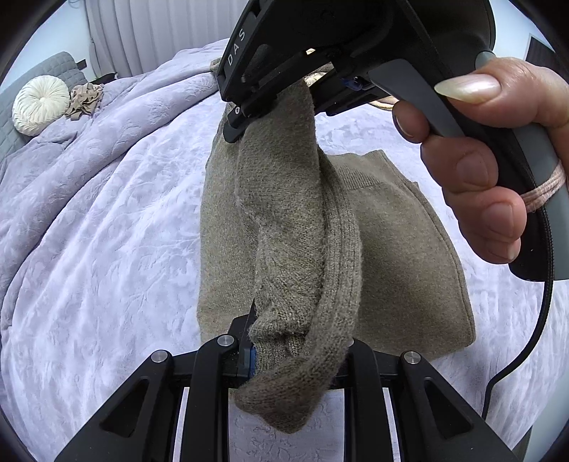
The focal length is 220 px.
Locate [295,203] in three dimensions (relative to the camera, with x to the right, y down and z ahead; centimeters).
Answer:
(0.4, -1.7, 9.5)

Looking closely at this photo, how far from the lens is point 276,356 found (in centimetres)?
7.5

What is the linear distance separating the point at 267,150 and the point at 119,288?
23.1cm

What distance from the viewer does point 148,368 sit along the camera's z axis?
0.183 ft

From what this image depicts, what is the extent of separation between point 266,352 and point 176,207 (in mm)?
243

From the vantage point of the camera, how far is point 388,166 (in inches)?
10.98

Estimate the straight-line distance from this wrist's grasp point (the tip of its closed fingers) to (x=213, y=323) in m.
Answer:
0.060

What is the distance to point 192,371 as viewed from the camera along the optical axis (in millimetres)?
64

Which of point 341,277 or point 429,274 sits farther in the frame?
point 429,274

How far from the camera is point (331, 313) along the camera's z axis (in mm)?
76

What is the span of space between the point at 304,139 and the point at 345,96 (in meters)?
0.064

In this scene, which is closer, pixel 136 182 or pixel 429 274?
pixel 429 274

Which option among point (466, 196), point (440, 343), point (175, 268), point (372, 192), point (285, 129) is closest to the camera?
point (466, 196)

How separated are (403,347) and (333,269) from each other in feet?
0.501

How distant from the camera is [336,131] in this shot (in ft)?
1.078

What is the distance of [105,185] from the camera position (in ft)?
0.906

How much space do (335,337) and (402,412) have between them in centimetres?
3.9

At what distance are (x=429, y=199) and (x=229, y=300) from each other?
0.300 meters

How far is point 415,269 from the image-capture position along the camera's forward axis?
197 mm

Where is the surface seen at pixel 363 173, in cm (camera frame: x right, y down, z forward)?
(10.5, -9.3, 27.5)

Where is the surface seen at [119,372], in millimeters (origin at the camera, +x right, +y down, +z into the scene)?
(-174, 136, 148)

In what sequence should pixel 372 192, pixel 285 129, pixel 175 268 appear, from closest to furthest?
pixel 285 129 → pixel 175 268 → pixel 372 192

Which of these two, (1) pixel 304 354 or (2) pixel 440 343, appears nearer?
(1) pixel 304 354

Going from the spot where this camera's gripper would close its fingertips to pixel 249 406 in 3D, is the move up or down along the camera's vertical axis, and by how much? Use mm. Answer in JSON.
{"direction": "down", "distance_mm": 24}

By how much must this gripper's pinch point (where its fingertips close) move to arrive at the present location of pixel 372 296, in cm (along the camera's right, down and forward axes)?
(8.1, 1.6, 6.1)

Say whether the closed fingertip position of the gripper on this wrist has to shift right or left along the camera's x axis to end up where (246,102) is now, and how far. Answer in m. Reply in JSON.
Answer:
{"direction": "left", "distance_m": 0.022}

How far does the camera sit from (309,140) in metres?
0.101
